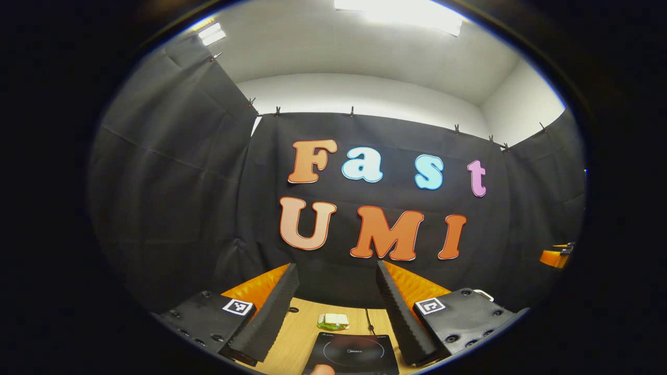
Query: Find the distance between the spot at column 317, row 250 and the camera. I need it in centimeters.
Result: Roughly 81 cm.
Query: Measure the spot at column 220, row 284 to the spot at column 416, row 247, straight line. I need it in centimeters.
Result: Roughly 104 cm.
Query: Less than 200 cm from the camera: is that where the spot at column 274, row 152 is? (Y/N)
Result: Y.
